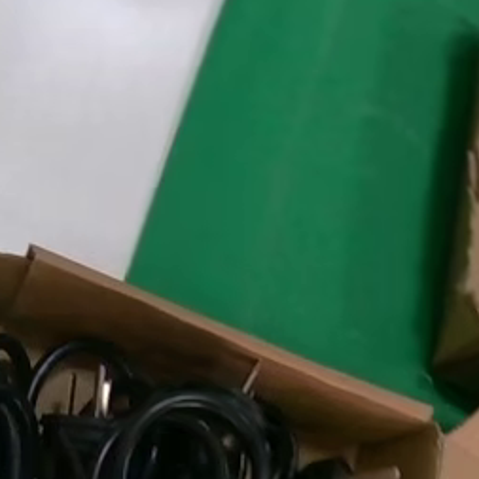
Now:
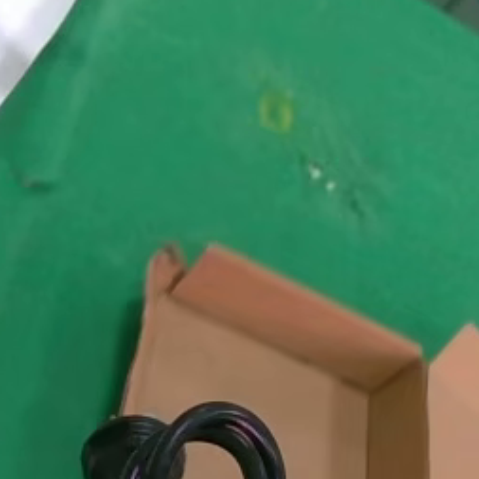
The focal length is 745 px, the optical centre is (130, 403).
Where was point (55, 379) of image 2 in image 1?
[389, 101]
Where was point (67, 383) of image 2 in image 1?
[400, 106]
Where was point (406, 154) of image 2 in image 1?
out of view
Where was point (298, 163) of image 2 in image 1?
out of view
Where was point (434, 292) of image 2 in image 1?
out of view
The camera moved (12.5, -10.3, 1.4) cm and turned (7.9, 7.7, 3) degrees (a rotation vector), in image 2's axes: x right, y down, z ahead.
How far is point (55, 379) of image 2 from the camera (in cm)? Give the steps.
Same point in image 1: (389, 101)
Lens distortion: small
With the camera's turn undone = (389, 101) rotated by (-7.9, -7.7, -3) degrees = (260, 214)
Disparity in x = 260 − 55 = 205 px
Pixels from centre = 260 − 130 = 130 px
Depth = (focal length × move right − pixels from centre × move ahead) ÷ disparity = (745 × 12.5 − 130 × 1.4) ÷ 205 = (9312.5 − 182) ÷ 205 = 9130.5 ÷ 205 = 44.5 cm
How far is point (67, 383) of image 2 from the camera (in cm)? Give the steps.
Same point in image 1: (400, 106)
Lens distortion: small
With the camera's turn undone = (400, 106) rotated by (-7.9, -7.7, -3) degrees = (270, 218)
Disparity in x = 270 − 67 = 203 px
Pixels from centre = 270 − 130 = 140 px
Depth = (focal length × move right − pixels from centre × move ahead) ÷ disparity = (745 × 12.5 − 140 × 1.4) ÷ 203 = (9312.5 − 196) ÷ 203 = 9116.5 ÷ 203 = 44.9 cm
